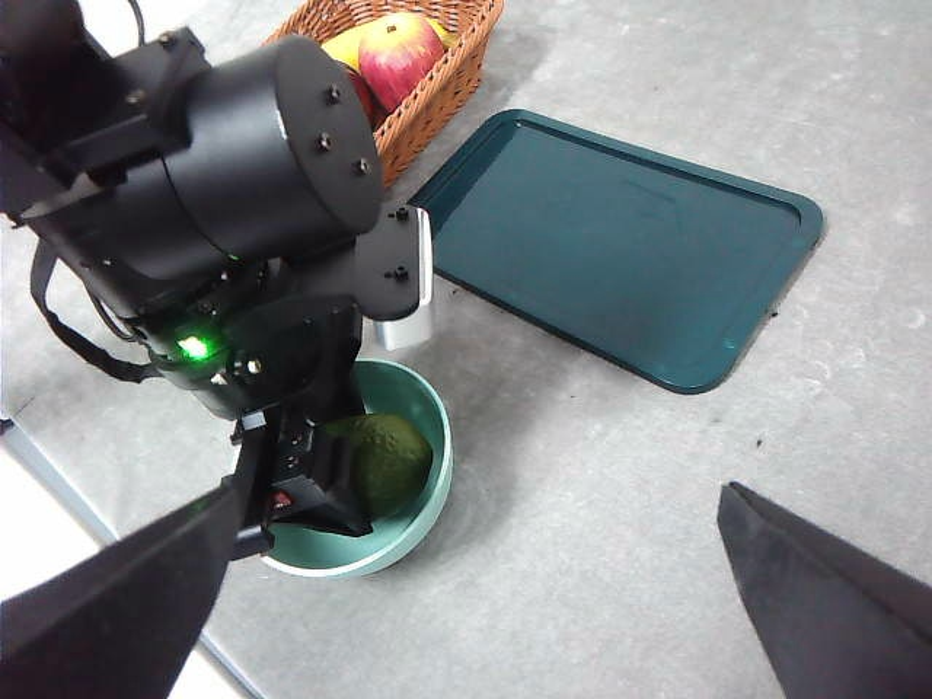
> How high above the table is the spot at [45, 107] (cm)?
26cm.
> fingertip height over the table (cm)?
23cm.
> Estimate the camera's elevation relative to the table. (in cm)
35cm.
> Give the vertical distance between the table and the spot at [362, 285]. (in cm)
17cm.
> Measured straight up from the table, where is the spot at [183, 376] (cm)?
16cm.
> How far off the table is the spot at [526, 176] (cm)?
0cm.
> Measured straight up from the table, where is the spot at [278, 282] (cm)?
18cm.
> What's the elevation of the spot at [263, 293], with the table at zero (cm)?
18cm.
